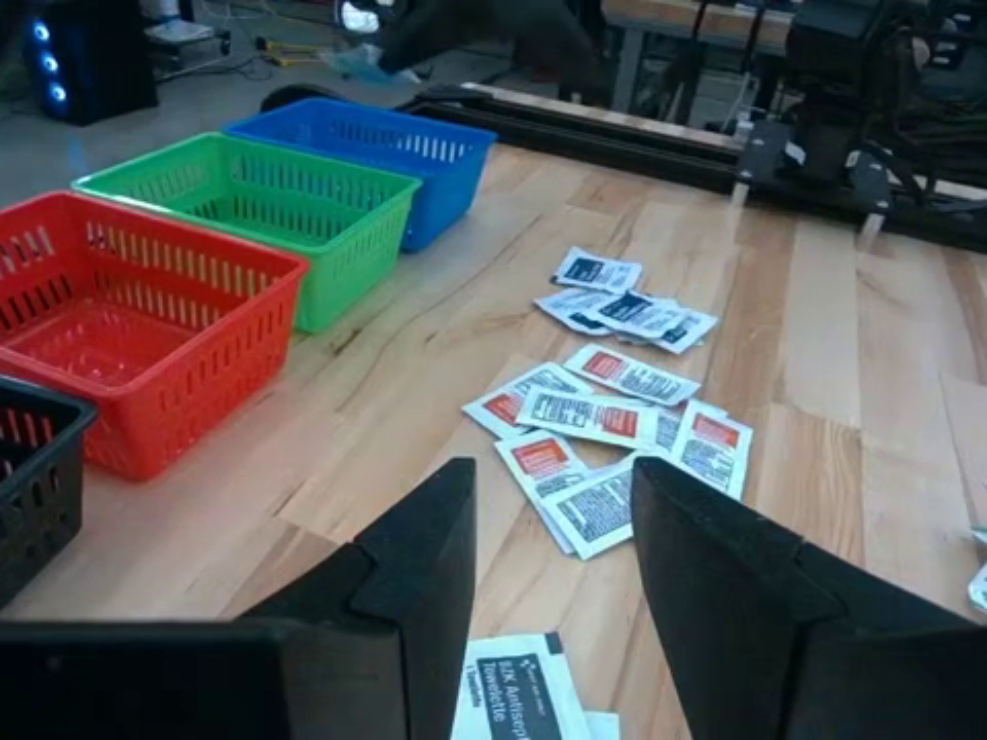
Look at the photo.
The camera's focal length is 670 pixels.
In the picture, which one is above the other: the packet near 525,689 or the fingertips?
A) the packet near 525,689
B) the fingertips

B

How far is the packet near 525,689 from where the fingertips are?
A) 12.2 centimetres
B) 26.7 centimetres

A

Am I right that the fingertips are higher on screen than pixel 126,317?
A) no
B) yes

A

